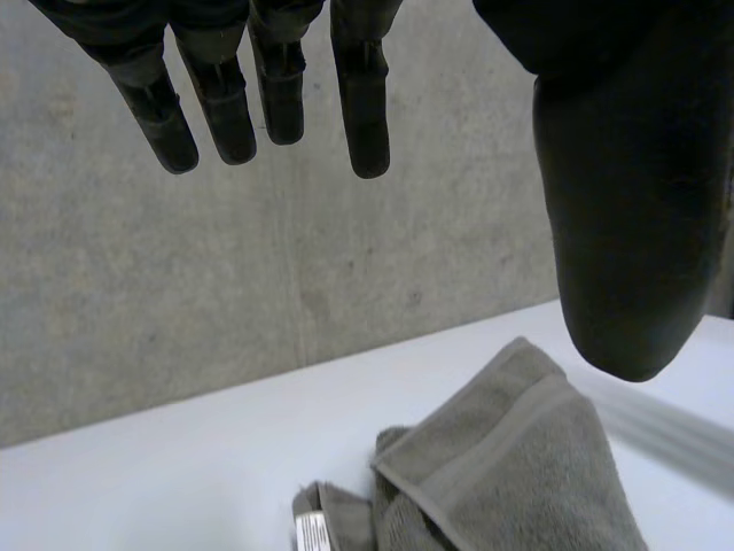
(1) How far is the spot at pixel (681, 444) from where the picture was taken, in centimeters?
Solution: 48.8 centimeters
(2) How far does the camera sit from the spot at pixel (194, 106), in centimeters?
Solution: 59.1 centimeters
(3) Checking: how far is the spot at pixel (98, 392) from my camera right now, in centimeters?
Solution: 60.2 centimeters
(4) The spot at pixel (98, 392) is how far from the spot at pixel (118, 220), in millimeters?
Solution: 232 millimeters
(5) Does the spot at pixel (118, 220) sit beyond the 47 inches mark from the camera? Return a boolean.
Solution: false
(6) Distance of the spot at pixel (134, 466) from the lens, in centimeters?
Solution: 51.2 centimeters
